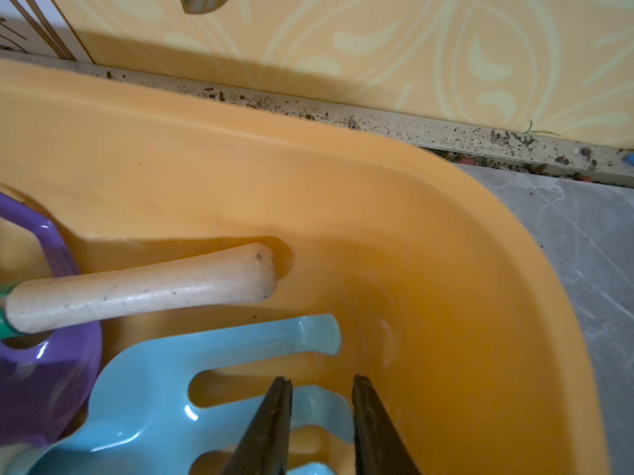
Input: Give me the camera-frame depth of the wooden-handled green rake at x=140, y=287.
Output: 9.1cm
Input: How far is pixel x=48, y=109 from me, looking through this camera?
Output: 6.9cm
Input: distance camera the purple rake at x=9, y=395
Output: 9.2cm
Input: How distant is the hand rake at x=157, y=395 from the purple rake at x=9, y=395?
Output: 4.9cm
